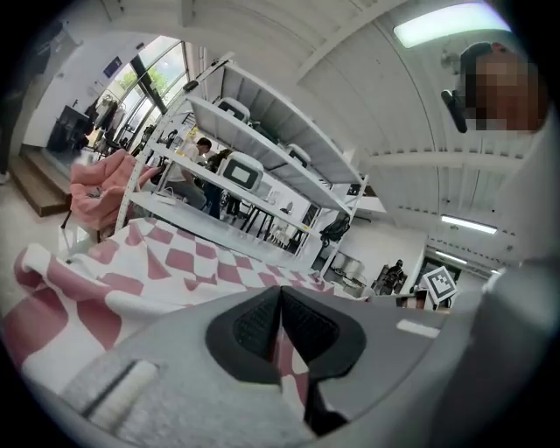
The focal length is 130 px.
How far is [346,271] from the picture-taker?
185.68 inches

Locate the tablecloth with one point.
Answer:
[175,262]

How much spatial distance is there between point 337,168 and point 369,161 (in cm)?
138.7

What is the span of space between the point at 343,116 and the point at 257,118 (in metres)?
1.50

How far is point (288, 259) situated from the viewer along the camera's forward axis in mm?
1544

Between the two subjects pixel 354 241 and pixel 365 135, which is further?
pixel 354 241

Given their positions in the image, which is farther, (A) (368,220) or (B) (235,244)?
(A) (368,220)

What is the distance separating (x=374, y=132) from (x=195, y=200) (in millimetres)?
2936

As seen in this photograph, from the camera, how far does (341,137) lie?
1907 mm

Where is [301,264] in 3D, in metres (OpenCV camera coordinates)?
(0.291, 0.555, 1.675)

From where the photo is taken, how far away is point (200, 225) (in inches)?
37.59

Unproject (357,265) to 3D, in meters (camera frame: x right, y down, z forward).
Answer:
(2.971, 1.642, 4.477)

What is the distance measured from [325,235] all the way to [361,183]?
884 millimetres

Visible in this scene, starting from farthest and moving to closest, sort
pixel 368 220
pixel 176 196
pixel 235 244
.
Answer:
pixel 368 220 > pixel 176 196 > pixel 235 244

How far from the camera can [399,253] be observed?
3.57 meters

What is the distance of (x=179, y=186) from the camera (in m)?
1.35

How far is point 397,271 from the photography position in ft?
9.74

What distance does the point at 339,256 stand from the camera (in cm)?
514.1
